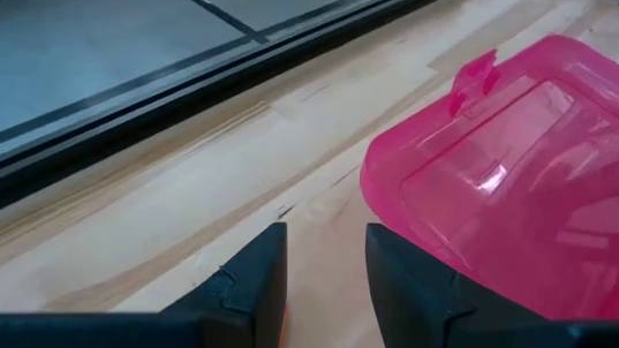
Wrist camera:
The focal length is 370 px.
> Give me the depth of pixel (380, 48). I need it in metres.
Looks like 0.351 metres.
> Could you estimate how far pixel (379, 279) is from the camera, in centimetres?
Approximately 9.5 centimetres.
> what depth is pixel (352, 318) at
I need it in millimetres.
Pixel (352, 318) sits about 179 millimetres away.
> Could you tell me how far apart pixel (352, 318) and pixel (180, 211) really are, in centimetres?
I get 11.1 centimetres.
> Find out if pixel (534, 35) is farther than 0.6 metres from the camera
no
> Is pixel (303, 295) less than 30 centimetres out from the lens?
yes
